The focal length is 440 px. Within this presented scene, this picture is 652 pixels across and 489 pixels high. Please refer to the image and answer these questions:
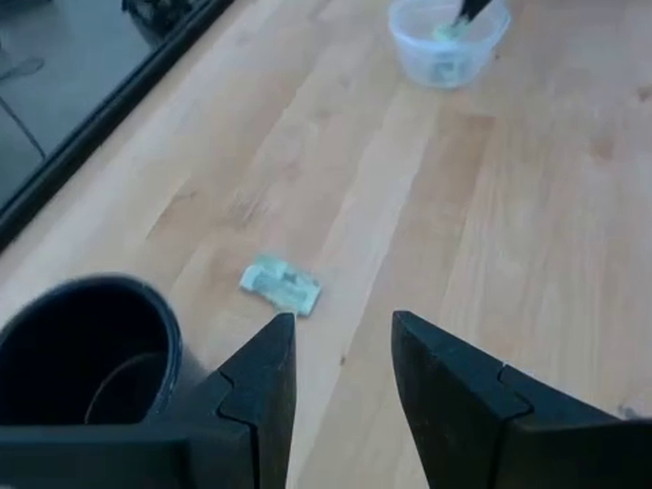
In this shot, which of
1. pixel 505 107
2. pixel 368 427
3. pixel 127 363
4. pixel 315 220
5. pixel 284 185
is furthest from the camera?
pixel 505 107

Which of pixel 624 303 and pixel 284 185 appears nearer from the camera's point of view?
pixel 624 303

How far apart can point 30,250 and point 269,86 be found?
273 mm

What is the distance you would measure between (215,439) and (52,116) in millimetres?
2292

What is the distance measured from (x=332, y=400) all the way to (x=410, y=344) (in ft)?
0.619

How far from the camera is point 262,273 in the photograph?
1.039 ft

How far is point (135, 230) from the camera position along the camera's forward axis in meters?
0.353

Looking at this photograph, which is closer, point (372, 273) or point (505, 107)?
point (372, 273)

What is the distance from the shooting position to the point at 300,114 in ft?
1.394

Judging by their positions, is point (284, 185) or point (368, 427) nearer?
point (368, 427)

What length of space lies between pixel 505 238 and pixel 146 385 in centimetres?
26.8

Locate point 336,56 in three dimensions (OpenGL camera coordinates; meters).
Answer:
(0.010, 0.203, -0.477)

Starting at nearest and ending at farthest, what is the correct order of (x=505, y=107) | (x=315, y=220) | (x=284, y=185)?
(x=315, y=220) → (x=284, y=185) → (x=505, y=107)

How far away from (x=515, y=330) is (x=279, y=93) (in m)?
0.313

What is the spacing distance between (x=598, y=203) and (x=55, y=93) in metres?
2.331

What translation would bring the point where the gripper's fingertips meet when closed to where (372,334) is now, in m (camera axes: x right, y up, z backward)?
(0.026, -0.038, -0.178)

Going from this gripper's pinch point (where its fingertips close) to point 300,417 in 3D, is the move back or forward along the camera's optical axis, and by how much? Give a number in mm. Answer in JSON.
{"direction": "forward", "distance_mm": 150}

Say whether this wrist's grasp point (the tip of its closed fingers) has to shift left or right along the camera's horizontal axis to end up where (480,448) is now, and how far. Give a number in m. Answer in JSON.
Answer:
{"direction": "right", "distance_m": 0.019}

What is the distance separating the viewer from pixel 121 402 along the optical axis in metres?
0.273

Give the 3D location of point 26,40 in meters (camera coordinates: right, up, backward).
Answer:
(-1.652, 1.128, -2.316)

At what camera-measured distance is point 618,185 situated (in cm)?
34.5

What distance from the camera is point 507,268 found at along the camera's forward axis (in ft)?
1.016

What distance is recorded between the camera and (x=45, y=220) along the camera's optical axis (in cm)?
36.7

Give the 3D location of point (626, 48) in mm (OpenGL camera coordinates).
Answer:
(292, 191, -444)

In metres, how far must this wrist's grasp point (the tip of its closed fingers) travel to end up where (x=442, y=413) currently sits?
0.037

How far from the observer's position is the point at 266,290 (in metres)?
0.309

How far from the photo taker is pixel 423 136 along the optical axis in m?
0.394
